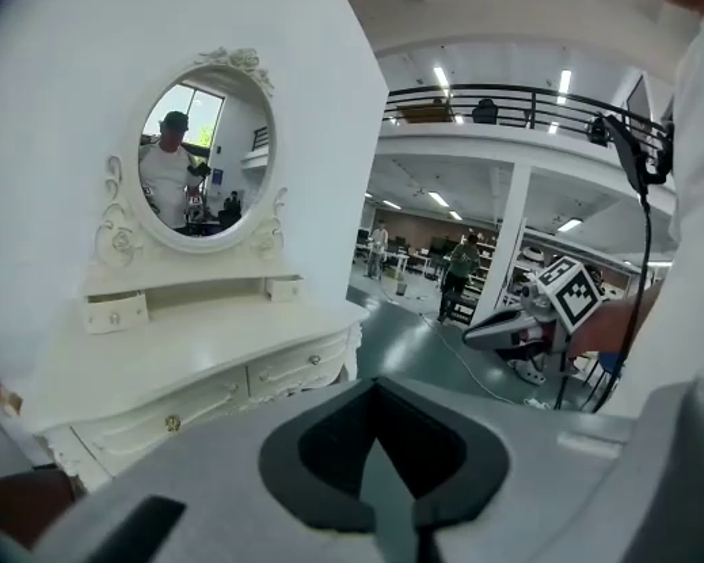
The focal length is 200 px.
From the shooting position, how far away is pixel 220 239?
2.116ft

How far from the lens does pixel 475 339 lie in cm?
25.3

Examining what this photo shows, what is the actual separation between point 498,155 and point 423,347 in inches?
106.04

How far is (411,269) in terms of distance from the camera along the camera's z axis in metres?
5.955

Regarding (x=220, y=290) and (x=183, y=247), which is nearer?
(x=183, y=247)

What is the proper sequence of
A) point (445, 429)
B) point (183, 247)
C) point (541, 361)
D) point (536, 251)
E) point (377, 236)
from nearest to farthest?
point (445, 429)
point (541, 361)
point (183, 247)
point (536, 251)
point (377, 236)

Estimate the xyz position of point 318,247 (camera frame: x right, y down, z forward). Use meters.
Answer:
(-0.183, -0.182, 1.085)

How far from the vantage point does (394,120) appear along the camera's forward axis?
3.227 m

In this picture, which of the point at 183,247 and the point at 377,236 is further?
the point at 377,236

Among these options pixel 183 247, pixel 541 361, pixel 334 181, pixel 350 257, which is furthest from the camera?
pixel 350 257

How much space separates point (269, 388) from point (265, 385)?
0.88 inches

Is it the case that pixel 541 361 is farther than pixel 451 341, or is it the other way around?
pixel 451 341

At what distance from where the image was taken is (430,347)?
2.165 m

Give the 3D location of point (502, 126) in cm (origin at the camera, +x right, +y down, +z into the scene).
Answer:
(197.5, -209.1, 193.4)

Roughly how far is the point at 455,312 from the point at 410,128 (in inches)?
129.04

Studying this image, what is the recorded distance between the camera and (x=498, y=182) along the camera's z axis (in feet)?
9.968

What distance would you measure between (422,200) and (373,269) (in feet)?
7.393

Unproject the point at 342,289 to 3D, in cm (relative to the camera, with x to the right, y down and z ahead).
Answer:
(-6.6, 5.6, 139.7)

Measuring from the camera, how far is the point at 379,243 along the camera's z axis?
5.315 meters

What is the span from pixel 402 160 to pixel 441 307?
2952mm

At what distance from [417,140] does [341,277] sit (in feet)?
9.603

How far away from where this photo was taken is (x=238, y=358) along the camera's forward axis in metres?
0.410

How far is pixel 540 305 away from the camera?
0.686ft
